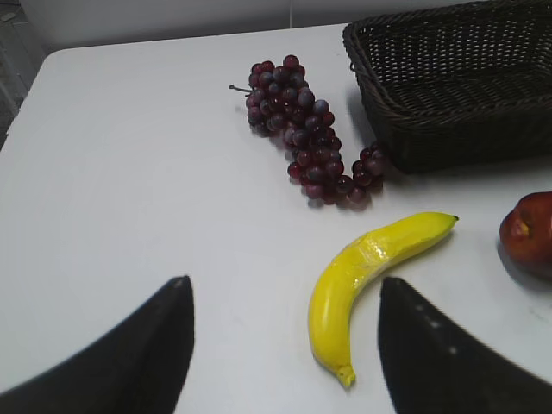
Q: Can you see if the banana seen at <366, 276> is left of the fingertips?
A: No.
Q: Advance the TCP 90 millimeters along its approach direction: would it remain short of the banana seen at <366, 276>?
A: Yes.
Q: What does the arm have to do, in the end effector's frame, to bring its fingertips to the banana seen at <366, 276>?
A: 72 millimeters right, 122 millimeters down and 218 millimeters forward.
